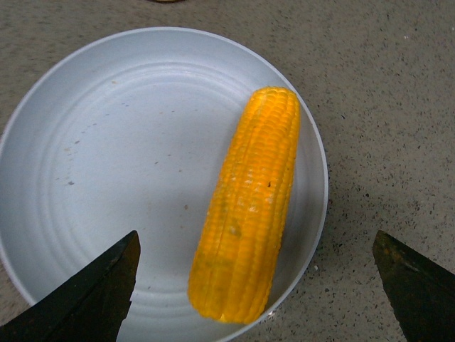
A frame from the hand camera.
- Before the grasp: does the yellow corn fit within a 9 centimeters grip aperture? (Y/N)
- Y
- In terms of depth, which comes first from the camera: the yellow corn or the pale blue plate?
- the yellow corn
- Tell me how long the yellow corn is, end to end. In centimeters, please.
- around 14.9 centimeters
- How far is it from the pale blue plate @ x=107, y=164 over to the yellow corn @ x=249, y=203? In centimeters, please.
- around 11.5 centimeters
